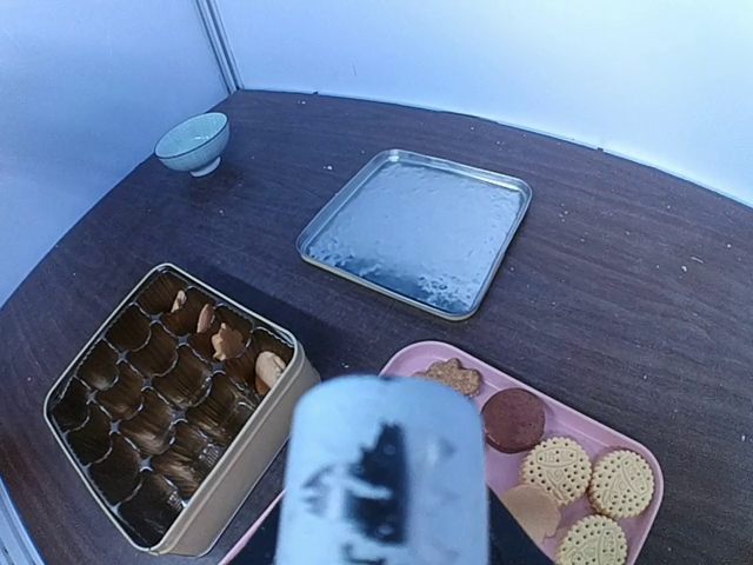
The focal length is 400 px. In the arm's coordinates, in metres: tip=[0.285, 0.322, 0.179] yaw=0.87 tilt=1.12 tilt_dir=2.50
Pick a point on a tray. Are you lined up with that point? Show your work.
Tray: at (419, 228)
Where the gripper would land, going straight down: (388, 493)
Gap right in the picture ≈ 0.012 m
Gap up in the picture ≈ 0.268 m
Picture right, in the arm's axes = (cos(yaw), sin(yaw)) = (cos(0.87), sin(0.87)) = (0.645, 0.764)
Picture up, in the arm's axes = (-sin(yaw), cos(yaw)) = (-0.764, 0.645)
Move = gap right × picture right + gap up × picture up = 0.012 × (0.645, 0.764) + 0.268 × (-0.764, 0.645) = (-0.197, 0.182) m
Target = tip + move = (0.285, 0.322) + (-0.197, 0.182) = (0.088, 0.504) m
Distance to move = √((-0.197)² + 0.182²) = 0.268 m
Lined up (within 0.02 m)? 0.268 ≥ 0.02, so no
